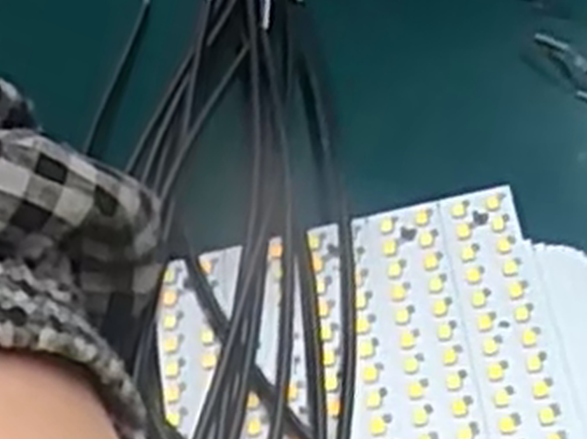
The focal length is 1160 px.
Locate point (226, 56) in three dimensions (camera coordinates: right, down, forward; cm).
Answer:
(-1.9, -4.7, 35.0)

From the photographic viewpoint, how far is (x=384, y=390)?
0.839ft

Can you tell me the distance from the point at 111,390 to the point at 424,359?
6.9 cm

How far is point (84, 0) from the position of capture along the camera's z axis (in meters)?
0.517

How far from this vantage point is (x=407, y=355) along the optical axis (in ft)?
0.848

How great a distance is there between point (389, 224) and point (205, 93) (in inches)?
3.13

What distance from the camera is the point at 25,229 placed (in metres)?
0.232

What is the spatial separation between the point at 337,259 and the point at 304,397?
0.038 meters

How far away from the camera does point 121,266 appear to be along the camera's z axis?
261mm

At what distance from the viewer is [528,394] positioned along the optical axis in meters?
0.244

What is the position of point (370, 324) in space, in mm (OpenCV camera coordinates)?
(18, 24, 267)

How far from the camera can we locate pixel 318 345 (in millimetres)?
268

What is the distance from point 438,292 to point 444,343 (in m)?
0.014

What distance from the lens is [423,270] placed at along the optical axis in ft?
0.893

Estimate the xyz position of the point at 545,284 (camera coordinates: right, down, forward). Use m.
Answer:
(0.059, 0.015, 0.266)

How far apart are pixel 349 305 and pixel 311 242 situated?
22 millimetres

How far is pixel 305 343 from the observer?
270 millimetres
